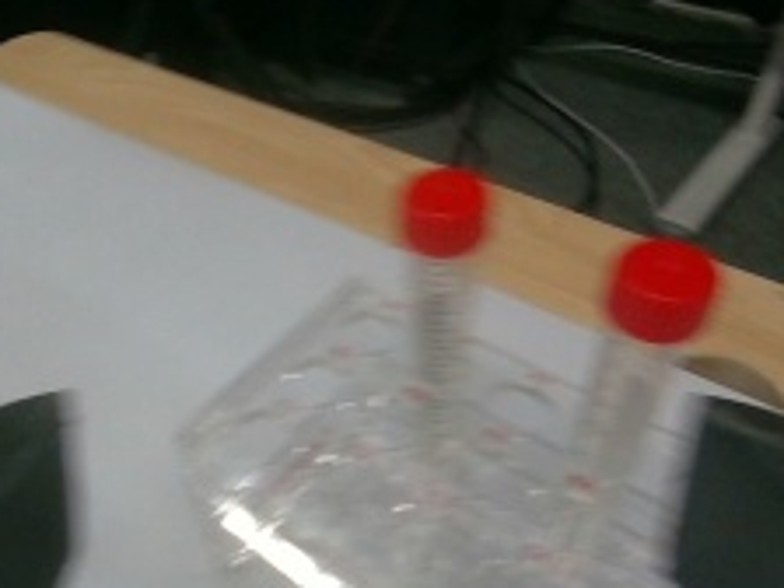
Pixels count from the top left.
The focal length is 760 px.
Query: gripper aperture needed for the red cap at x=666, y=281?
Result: 0.02 m
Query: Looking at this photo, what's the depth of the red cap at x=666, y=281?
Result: 0.14 m
